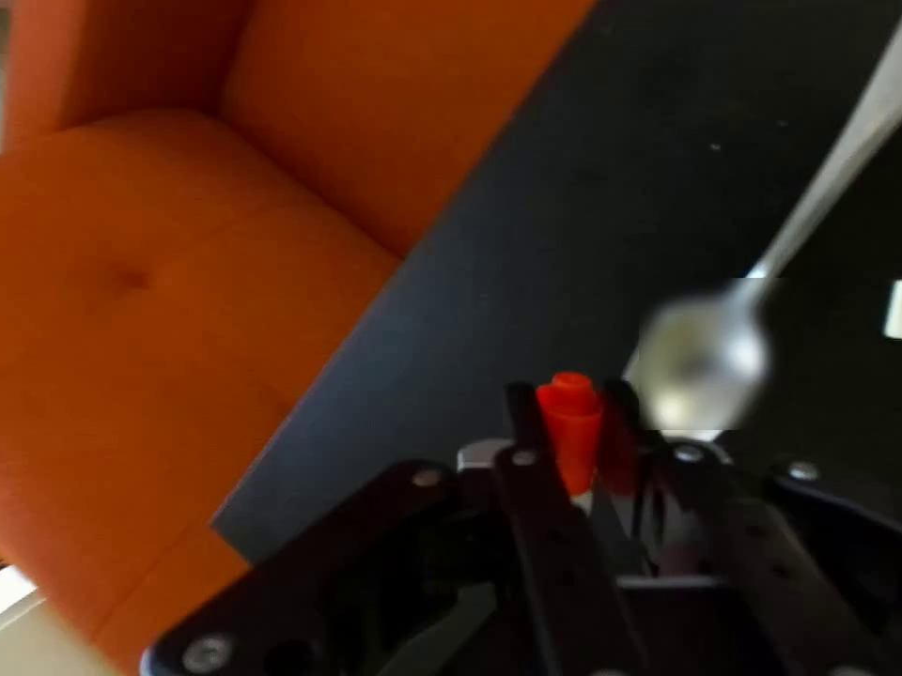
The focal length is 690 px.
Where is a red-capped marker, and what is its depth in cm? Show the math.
Location: (569, 400)
Opposite edges: (561, 372), (592, 475)
Apparent span = √((592 - 561)² + (475 - 372)²) = 108 px
Real span ≈ 2.5 cm
Distance = focal length · real span / apparent span = 690 · 2.5 / 108 = 16.0 cm
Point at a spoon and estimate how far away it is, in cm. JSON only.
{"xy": [694, 374], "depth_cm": 24.9}
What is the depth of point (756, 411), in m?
0.251
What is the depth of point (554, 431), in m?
0.155
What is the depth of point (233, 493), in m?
0.365
